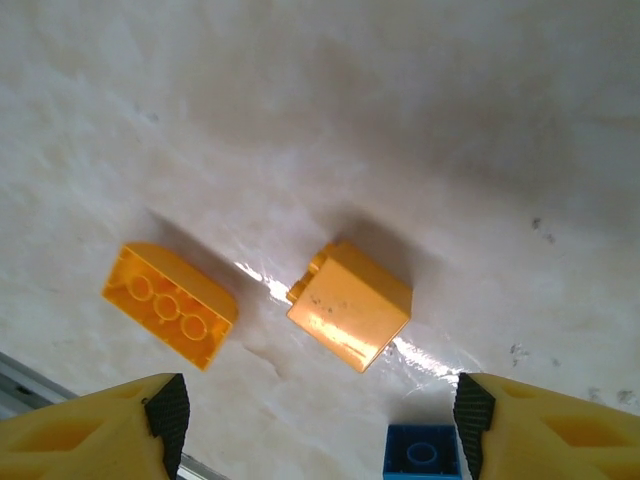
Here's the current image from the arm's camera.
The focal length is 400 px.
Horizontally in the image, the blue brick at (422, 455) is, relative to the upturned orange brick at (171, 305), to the right.
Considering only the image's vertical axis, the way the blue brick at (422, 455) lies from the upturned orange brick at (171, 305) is down.
